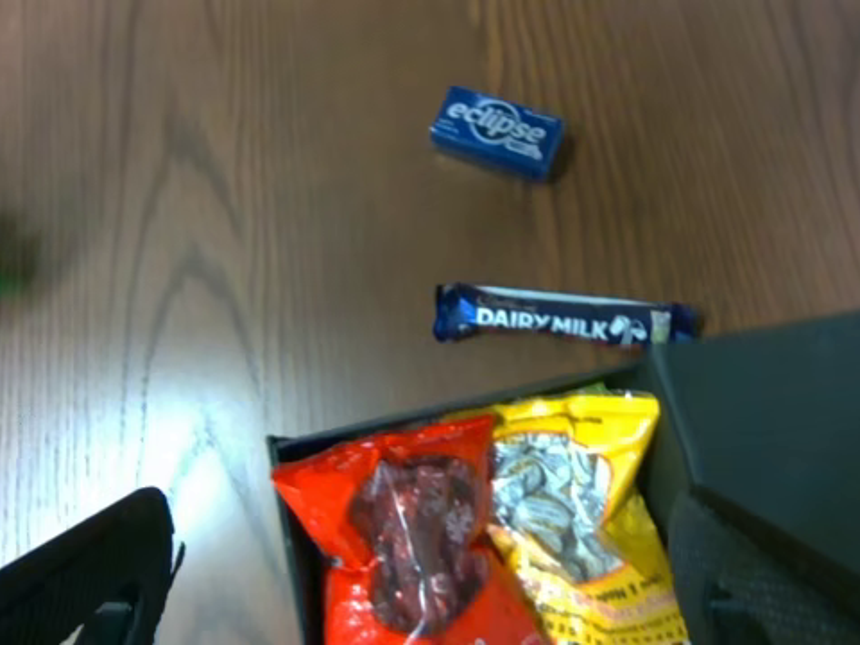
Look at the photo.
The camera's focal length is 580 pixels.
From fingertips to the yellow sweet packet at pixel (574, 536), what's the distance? approximately 0.209 m
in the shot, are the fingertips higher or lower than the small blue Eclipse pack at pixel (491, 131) lower
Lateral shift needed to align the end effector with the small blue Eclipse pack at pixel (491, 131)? 0.047 m right
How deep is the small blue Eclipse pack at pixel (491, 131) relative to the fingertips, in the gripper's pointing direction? approximately 0.306 m
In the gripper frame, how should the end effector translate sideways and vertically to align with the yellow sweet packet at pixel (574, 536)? 0.076 m right; 0.138 m down
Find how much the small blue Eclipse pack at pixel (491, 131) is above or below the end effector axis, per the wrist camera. 0.027 m up
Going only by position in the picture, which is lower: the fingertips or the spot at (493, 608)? the spot at (493, 608)
